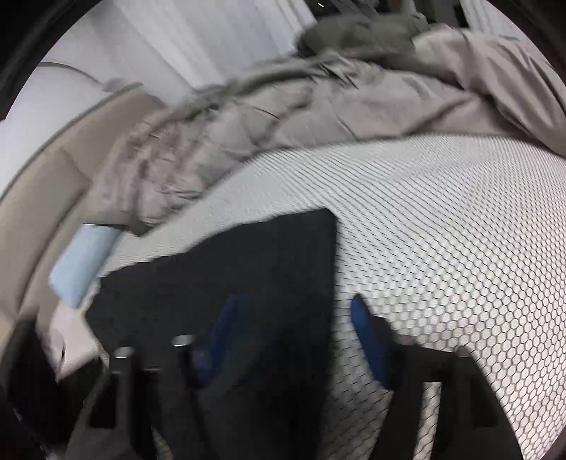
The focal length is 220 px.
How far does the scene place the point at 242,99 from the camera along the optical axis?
1.548 ft

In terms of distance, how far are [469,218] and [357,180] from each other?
169mm

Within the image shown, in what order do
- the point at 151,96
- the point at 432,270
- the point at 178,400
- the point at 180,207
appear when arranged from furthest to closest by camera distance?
the point at 151,96 → the point at 180,207 → the point at 432,270 → the point at 178,400

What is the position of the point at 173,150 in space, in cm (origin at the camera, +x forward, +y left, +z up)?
(57.3, 36.6, 28.9)

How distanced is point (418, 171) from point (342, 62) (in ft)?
0.990

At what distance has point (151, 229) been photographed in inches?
21.01

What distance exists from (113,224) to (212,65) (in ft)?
4.306

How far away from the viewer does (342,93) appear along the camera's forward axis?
355 millimetres

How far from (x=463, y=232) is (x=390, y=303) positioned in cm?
11.5

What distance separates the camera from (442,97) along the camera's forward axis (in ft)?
0.798

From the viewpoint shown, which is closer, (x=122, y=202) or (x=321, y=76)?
(x=321, y=76)

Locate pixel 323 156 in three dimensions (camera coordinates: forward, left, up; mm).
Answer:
(380, -63, 161)

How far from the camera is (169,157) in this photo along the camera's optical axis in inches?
22.19

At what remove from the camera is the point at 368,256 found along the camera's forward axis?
0.719ft

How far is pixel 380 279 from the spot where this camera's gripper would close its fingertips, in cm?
11.0

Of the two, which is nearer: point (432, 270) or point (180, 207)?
point (432, 270)

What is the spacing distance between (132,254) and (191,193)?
0.262m

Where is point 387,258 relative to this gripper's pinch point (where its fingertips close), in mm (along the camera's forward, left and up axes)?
(78, -98, 21)

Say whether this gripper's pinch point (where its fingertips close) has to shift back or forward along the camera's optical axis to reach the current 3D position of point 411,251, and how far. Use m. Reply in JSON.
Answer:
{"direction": "forward", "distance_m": 0.070}

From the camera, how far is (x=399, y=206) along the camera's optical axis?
240mm

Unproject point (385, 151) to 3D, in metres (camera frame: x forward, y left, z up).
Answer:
(0.315, -0.157, 0.150)

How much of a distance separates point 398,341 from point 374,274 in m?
0.137

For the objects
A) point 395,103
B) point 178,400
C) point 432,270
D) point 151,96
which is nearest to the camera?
point 178,400

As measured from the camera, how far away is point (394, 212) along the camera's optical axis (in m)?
0.238

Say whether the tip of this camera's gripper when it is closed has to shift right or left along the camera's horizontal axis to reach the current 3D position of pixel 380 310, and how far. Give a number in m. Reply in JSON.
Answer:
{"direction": "right", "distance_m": 0.080}

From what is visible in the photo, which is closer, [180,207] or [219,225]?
[219,225]

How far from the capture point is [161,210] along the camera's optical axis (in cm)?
51.2
